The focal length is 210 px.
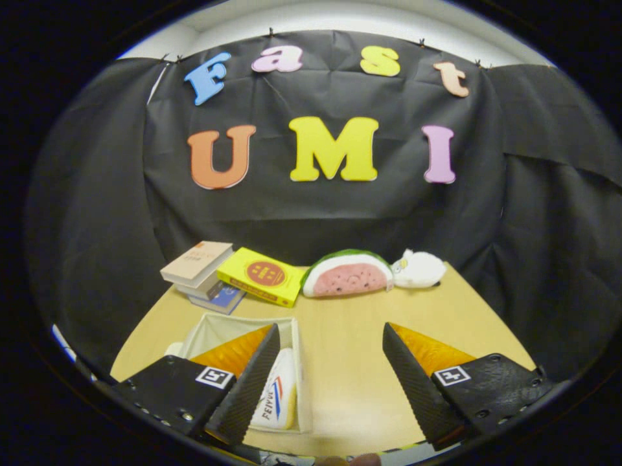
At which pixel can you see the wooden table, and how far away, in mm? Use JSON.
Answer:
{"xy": [356, 349], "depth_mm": 410}

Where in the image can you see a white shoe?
(278, 395)

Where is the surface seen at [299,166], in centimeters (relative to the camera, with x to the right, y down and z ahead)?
(-5.4, -30.9, 81.2)

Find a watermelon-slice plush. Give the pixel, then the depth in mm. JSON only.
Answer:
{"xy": [348, 273], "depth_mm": 605}

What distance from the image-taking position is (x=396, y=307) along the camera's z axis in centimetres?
54.3

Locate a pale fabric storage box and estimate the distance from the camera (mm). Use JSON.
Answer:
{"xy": [297, 343], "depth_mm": 292}

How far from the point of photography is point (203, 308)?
56.7 centimetres

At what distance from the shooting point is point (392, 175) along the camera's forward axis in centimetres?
78.4

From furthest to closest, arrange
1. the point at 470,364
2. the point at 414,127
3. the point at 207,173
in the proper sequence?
1. the point at 207,173
2. the point at 414,127
3. the point at 470,364

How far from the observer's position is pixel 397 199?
814 mm

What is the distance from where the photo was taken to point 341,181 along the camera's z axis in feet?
2.69

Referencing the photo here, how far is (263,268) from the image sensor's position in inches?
26.25

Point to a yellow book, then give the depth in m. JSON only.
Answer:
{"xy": [262, 276], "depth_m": 0.629}

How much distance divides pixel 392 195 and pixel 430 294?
1.566 feet

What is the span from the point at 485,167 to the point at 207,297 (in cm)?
129.5

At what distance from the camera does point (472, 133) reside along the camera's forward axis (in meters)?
0.65

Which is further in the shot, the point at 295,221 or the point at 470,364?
the point at 295,221

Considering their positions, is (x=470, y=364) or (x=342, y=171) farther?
(x=342, y=171)

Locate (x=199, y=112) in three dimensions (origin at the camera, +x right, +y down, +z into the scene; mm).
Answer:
(-577, -674, 743)

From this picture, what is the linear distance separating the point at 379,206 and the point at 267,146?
0.55 metres

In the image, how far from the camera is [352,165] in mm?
792

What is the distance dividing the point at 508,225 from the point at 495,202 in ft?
0.51

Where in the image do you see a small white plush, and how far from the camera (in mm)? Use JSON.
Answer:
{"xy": [419, 268], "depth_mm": 599}
